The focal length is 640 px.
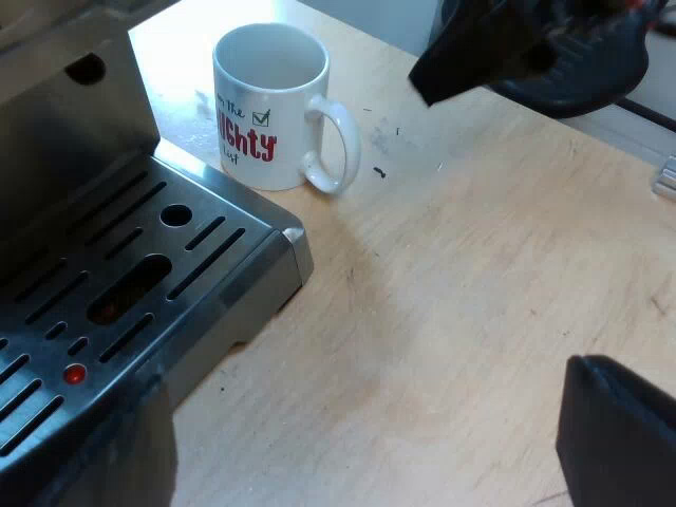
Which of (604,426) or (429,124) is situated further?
(429,124)

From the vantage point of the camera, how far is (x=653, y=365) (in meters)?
0.43

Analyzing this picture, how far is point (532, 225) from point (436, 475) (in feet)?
0.73

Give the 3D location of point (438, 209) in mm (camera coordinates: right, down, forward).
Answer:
(72, -47, 502)

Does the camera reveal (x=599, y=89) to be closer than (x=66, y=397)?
No

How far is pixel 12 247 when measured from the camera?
36.3cm

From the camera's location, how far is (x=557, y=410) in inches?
15.92

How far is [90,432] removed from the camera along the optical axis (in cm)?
9.2

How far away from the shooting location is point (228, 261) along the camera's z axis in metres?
0.37

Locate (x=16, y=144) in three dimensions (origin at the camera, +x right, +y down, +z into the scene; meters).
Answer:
(-0.172, -0.065, 0.336)

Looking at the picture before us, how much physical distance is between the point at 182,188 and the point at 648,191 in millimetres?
383

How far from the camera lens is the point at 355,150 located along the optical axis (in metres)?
0.44

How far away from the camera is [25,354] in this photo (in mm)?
326

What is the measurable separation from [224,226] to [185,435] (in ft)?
0.41

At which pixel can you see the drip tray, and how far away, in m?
(137, 264), 0.367 m

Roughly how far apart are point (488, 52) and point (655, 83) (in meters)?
1.12

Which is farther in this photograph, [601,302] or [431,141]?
[431,141]

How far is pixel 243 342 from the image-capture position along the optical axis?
40.7 cm
